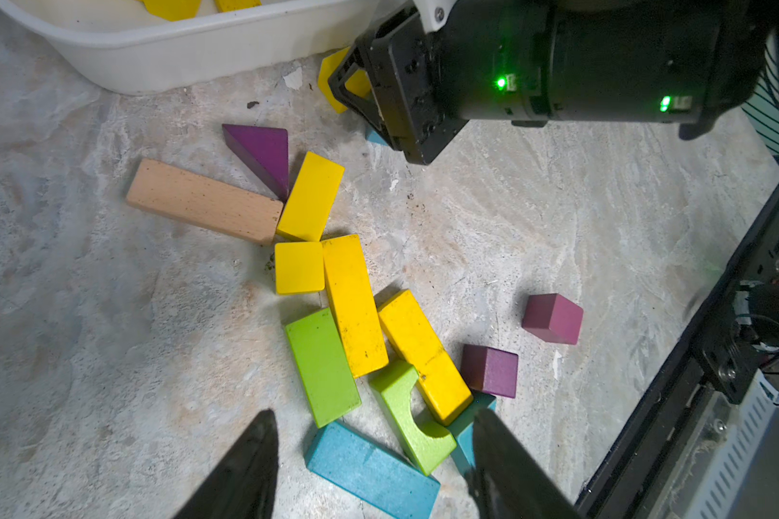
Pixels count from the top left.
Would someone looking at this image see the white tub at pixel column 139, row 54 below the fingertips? no
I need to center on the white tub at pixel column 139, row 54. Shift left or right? left
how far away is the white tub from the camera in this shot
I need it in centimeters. 17.7cm
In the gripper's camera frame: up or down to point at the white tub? up
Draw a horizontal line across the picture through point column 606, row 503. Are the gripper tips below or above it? above
